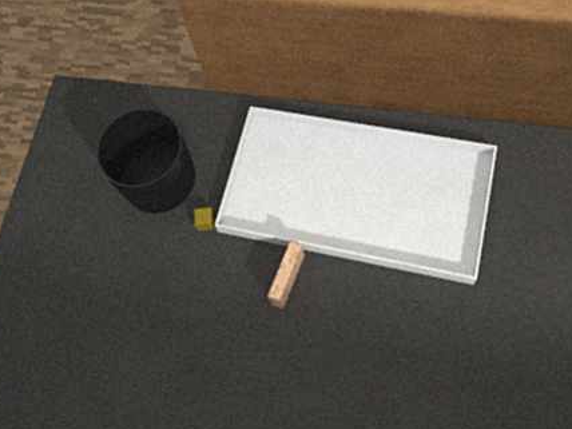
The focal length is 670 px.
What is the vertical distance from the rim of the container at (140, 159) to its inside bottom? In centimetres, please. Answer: 7.1cm.
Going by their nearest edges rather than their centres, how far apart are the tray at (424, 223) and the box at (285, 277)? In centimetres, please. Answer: 0.5cm.
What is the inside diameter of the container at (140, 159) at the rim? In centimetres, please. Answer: 8.4cm.
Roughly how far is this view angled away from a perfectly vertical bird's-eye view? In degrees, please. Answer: 22°.
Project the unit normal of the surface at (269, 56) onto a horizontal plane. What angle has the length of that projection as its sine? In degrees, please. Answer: 90°.
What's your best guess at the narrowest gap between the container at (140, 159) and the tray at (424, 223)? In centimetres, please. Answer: 3.9cm.
